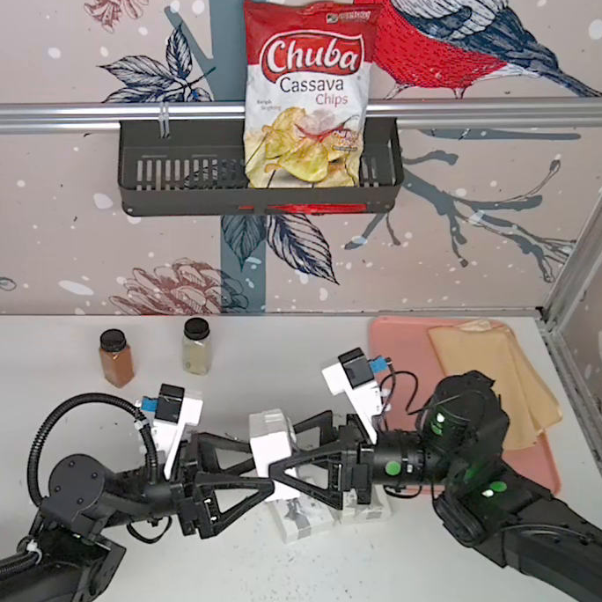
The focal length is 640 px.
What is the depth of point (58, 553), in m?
0.636
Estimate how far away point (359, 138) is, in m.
0.888
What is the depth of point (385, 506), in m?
0.936
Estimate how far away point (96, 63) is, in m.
0.914
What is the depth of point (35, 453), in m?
0.592
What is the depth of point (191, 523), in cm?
65.2
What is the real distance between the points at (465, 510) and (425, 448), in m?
0.071
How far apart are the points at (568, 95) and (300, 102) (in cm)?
41.9
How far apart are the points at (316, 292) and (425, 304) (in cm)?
22.2
